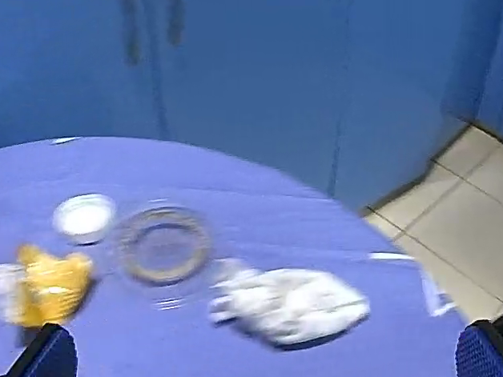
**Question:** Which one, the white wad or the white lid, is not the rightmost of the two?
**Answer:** the white lid

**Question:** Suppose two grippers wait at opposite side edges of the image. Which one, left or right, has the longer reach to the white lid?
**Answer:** right

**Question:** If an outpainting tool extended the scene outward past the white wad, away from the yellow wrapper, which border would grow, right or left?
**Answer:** right

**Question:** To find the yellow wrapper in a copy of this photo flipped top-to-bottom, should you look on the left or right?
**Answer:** left

